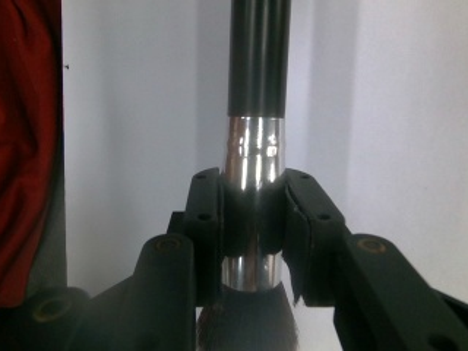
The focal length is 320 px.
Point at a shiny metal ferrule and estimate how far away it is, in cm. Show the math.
Pixel: (253, 170)
Opposite edges: (253, 117), (253, 290)
Span in the image = 290 - 117 = 173 px
Real span ≈ 4.7 cm
Depth = focal length · real span / span in the image = 320 · 4.7 / 173 = 8.7 cm
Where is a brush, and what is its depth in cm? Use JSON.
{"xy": [246, 322], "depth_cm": 8.1}
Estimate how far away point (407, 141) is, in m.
0.151
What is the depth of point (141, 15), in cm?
14.7
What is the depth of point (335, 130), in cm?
15.2
